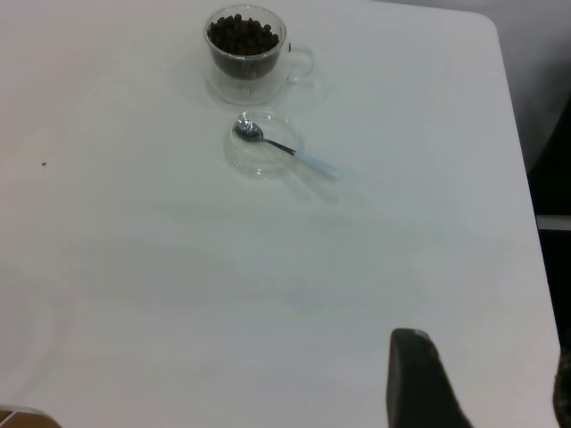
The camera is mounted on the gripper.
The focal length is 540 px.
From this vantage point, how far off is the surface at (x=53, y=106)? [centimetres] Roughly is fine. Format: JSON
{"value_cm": 60}
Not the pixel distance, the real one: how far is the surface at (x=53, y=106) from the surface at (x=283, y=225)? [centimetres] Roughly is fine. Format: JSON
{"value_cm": 29}
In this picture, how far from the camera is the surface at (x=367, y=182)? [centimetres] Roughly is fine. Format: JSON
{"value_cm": 57}
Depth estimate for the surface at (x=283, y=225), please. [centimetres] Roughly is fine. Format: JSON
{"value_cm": 54}
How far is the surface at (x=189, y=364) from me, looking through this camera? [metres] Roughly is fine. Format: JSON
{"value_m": 0.46}
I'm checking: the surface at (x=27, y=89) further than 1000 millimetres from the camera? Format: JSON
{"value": false}
